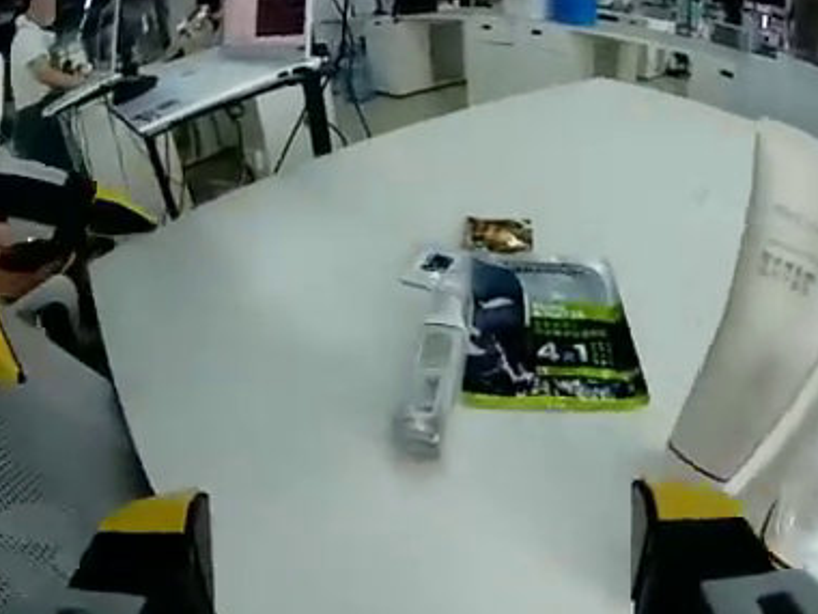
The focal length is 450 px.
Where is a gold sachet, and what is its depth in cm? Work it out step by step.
Pixel: (489, 233)
Endpoints: (463, 233), (532, 237)
Size in pixels = √((532 − 463)² + (237 − 233)²) = 69 px
True size ≈ 6.3 cm
Distance = focal length × true size ÷ size in pixels = 450 × 6.3 ÷ 69 = 41.1 cm
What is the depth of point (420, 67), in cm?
345.4
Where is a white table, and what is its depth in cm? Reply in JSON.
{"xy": [317, 533], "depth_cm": 20.1}
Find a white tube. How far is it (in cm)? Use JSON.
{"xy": [780, 315], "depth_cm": 12.4}
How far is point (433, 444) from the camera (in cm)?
21.9
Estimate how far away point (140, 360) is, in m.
0.304
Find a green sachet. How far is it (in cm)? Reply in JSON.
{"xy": [554, 332], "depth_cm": 30.0}
